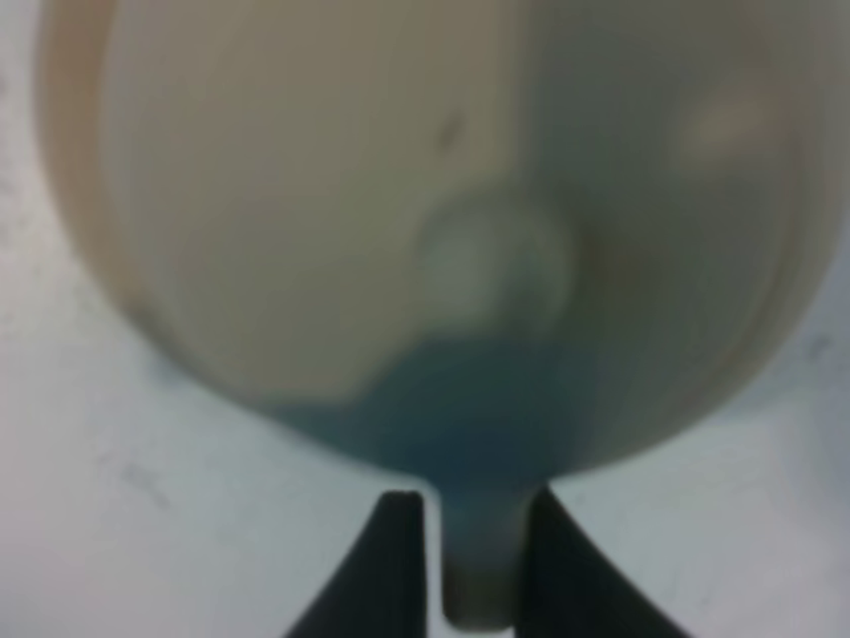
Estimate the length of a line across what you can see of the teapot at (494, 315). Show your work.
Real size: about 12.6 cm
Endpoints: (126, 315), (800, 315)
Apparent size = 800 - 126 = 674 px
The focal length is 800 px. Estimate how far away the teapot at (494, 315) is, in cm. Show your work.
Distance from the camera = focal length * real size / apparent size = 800 * 12.6 / 674 = 15.0 cm
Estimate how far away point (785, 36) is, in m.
0.137
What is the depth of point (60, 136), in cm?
13.1
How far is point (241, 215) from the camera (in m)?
0.138
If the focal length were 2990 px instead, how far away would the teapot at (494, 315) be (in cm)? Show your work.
Distance from the camera = focal length * real size / apparent size = 2990 * 12.6 / 674 = 55.9 cm
